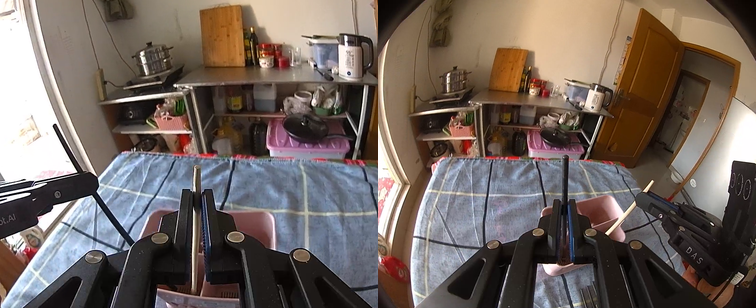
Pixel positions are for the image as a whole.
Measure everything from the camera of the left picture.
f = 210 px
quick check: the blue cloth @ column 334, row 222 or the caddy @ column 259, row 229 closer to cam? The caddy sits closer.
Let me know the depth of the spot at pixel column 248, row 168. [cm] 49.2 cm from the camera.
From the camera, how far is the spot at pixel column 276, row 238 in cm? Roughly 32.3 cm.
